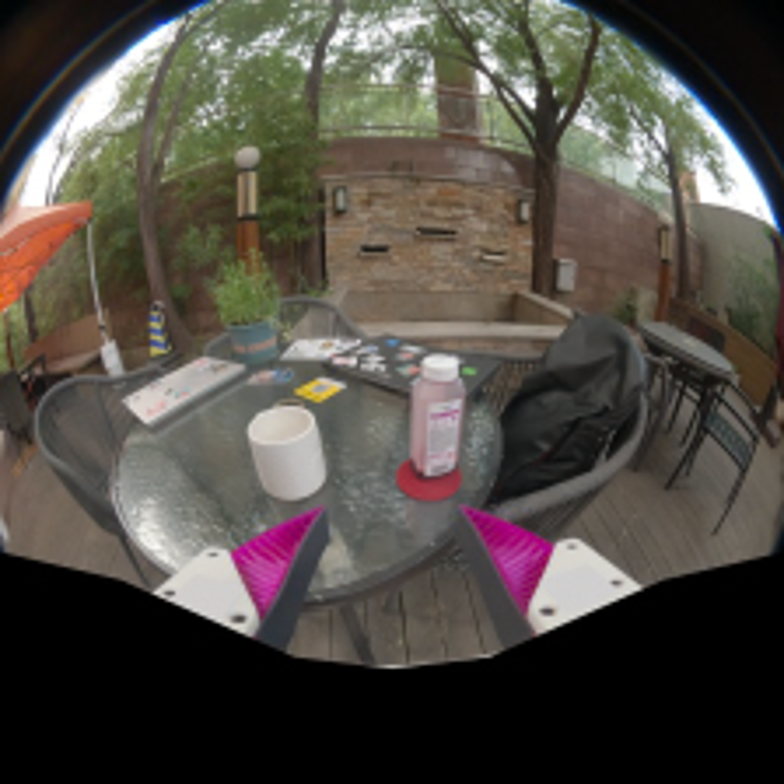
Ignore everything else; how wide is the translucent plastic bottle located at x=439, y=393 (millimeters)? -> About 65 millimeters, judging by the image.
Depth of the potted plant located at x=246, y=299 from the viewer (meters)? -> Roughly 0.694 meters.
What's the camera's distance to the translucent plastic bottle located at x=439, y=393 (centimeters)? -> The camera is 35.5 centimeters from the translucent plastic bottle located at x=439, y=393.
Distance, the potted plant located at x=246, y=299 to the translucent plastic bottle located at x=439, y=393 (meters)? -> Around 0.595 meters, point to point.
